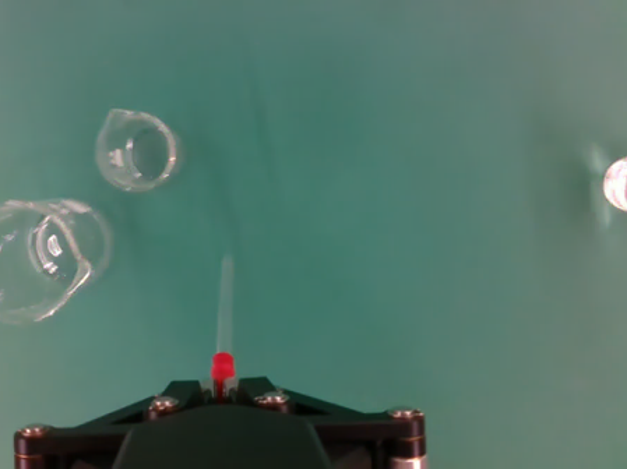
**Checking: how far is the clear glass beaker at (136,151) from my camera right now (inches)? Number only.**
21.4

